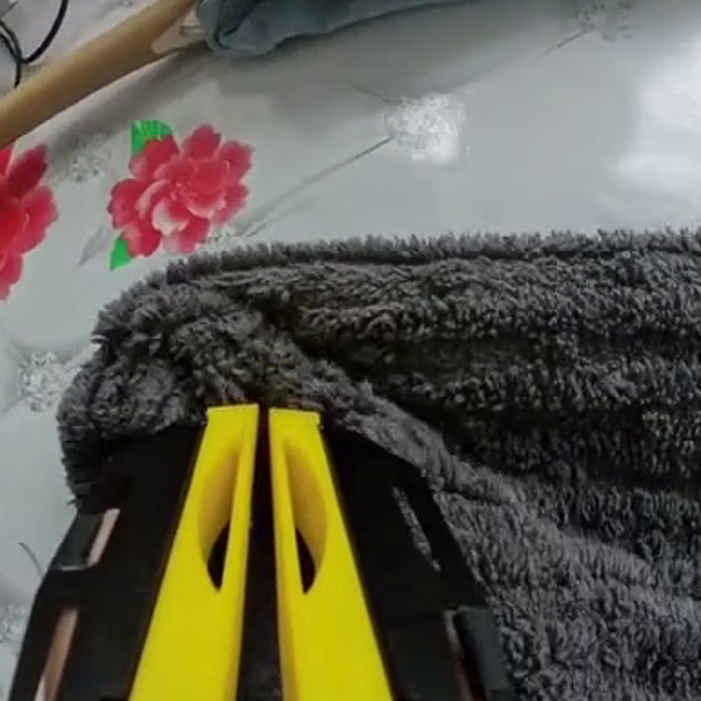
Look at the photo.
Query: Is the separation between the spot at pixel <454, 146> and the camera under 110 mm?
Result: No
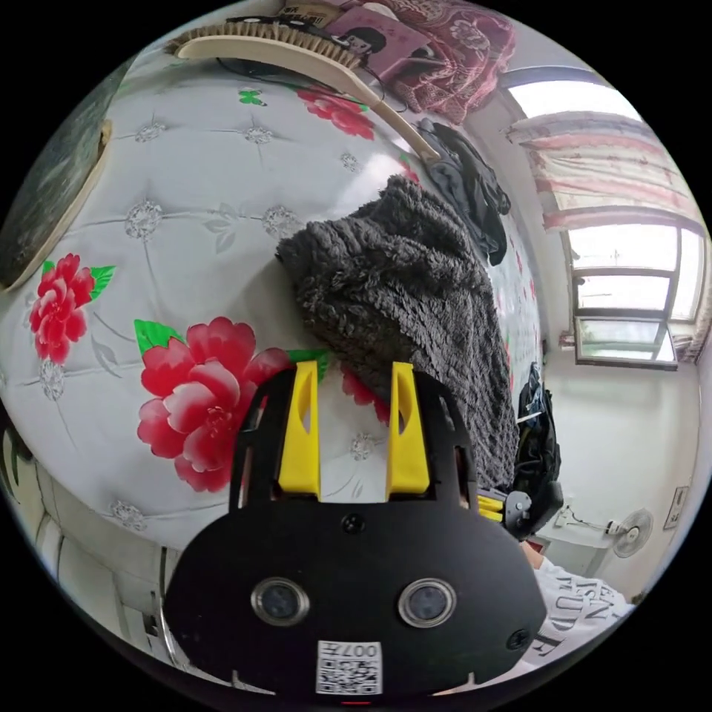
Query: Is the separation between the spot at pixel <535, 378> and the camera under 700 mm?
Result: No
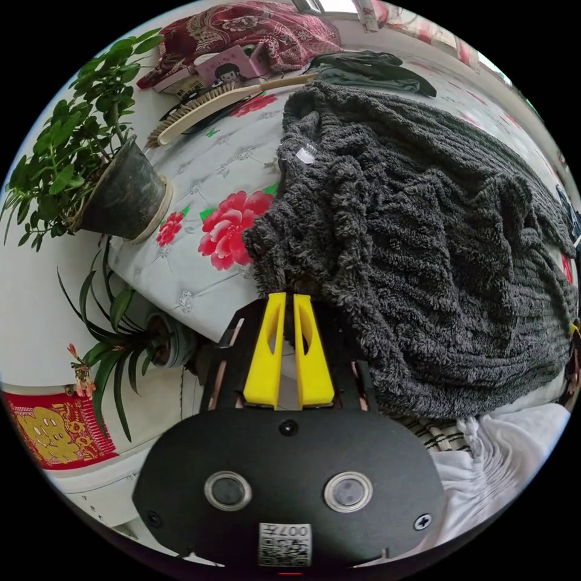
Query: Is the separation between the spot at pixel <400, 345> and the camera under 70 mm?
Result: No
